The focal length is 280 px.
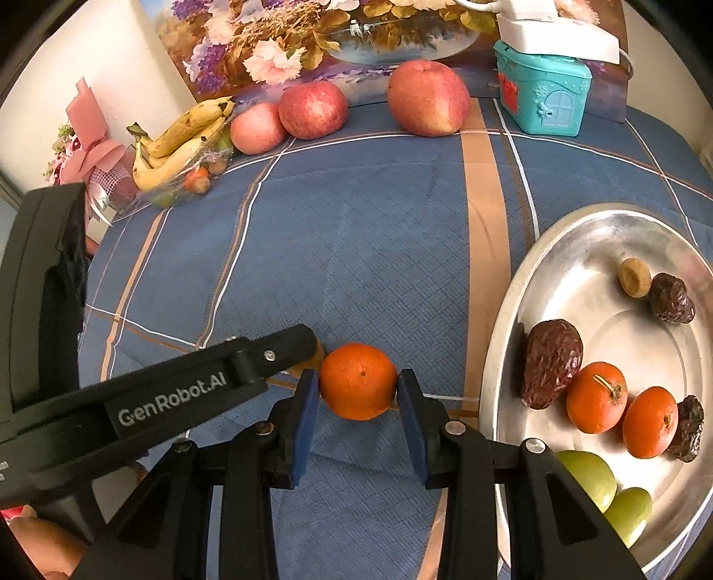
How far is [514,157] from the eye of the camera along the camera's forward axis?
16.7 centimetres

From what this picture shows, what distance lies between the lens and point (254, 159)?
0.28 metres

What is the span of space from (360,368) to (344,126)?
266 mm

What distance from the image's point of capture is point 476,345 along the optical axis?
137 mm

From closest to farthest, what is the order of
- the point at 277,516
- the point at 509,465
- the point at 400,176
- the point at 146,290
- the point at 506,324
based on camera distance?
the point at 509,465
the point at 506,324
the point at 277,516
the point at 400,176
the point at 146,290

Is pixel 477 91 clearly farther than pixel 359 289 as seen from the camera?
Yes

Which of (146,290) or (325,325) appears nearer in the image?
(325,325)

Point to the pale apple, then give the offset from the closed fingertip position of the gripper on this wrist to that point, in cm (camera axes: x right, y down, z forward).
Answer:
(256, 127), offset (-11.5, -24.3, 12.2)

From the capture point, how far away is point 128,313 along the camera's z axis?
0.27m

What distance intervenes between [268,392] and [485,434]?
0.433ft

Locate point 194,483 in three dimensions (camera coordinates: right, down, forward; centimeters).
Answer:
(-4.5, 5.0, 5.5)

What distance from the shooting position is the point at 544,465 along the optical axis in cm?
5.4

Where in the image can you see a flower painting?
(290, 40)

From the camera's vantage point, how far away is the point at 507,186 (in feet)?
0.52

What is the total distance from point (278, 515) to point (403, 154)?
11.25 inches

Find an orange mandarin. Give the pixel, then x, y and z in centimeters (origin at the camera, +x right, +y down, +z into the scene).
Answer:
(357, 381), at (0.1, 3.2, 11.2)

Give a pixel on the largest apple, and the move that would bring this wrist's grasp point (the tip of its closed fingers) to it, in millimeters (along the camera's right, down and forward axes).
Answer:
[427,98], offset (57, -203, 37)

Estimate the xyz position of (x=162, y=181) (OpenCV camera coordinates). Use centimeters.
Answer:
(-25.6, -16.6, 26.8)

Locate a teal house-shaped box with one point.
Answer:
(543, 93)

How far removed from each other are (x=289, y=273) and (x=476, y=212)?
5.40 inches

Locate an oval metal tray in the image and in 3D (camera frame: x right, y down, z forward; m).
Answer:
(579, 249), at (0.130, -0.033, 0.116)

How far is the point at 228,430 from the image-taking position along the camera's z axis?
165 mm

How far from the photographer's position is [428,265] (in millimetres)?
160
